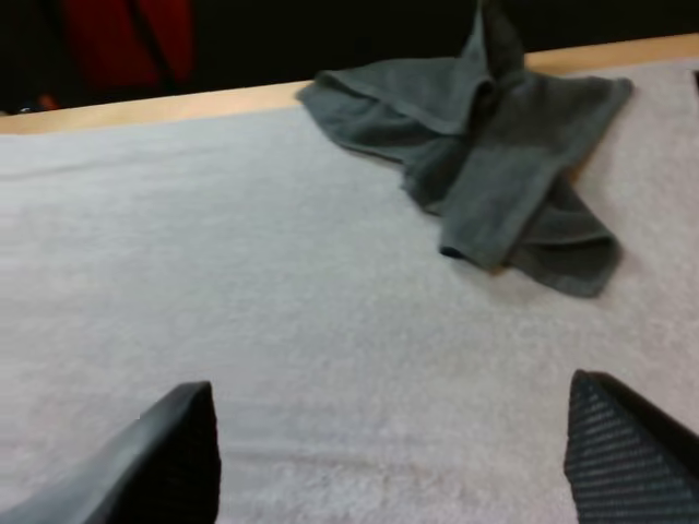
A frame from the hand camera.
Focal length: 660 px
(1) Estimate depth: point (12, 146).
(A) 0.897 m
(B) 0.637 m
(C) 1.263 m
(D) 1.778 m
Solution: (A)
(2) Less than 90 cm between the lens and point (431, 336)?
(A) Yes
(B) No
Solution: (A)
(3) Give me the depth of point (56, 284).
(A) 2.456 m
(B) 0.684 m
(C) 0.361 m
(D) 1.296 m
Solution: (B)
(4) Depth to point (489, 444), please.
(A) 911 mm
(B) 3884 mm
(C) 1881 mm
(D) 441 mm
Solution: (D)
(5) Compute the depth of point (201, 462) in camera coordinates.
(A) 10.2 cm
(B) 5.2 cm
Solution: (A)
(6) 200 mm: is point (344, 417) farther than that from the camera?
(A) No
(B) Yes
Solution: (B)
